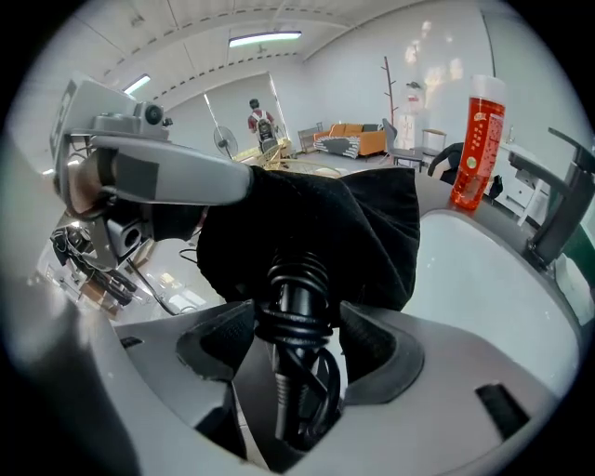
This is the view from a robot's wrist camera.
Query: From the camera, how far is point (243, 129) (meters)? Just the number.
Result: 3.12
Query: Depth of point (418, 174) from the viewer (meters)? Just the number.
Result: 0.26
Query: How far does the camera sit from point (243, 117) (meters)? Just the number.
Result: 2.93
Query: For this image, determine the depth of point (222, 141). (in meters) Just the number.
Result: 2.67
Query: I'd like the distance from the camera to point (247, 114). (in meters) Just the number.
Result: 2.93
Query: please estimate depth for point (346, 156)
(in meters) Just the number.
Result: 2.72
